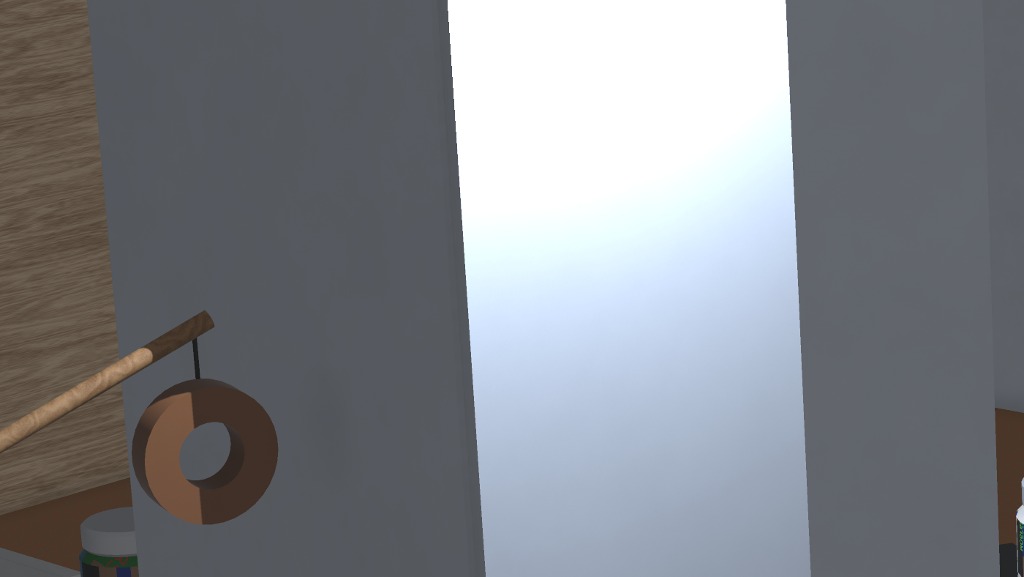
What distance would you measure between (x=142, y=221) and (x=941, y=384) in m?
0.51

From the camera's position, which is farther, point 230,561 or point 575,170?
point 230,561

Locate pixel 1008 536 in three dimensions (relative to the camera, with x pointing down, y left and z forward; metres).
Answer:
(0.346, -0.694, 4.662)

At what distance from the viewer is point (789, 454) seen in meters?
1.57

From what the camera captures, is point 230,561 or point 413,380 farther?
point 230,561

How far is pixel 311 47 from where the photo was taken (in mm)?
1530

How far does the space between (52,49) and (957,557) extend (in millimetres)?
3259

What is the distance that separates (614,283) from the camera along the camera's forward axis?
1.50 m

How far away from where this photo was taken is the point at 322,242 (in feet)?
5.09

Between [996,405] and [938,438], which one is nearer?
[938,438]

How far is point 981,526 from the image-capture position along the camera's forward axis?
1.97 meters

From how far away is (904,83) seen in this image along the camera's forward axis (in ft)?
6.24

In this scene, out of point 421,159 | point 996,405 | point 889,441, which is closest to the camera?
point 421,159

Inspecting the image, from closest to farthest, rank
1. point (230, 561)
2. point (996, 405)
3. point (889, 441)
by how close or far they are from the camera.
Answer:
point (230, 561), point (889, 441), point (996, 405)

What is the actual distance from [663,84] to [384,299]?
0.16 metres

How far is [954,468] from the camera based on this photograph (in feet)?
6.43

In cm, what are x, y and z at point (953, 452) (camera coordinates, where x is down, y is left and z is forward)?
(9.6, -25.9, 195.6)

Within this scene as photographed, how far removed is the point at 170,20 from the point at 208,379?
7.91 inches

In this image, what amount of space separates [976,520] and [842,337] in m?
0.14

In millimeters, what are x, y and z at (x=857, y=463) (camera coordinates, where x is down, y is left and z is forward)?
(102, -201, 1943)

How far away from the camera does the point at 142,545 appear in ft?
5.84

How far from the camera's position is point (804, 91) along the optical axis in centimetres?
188.9

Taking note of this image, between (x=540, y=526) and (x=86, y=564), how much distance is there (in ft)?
1.73
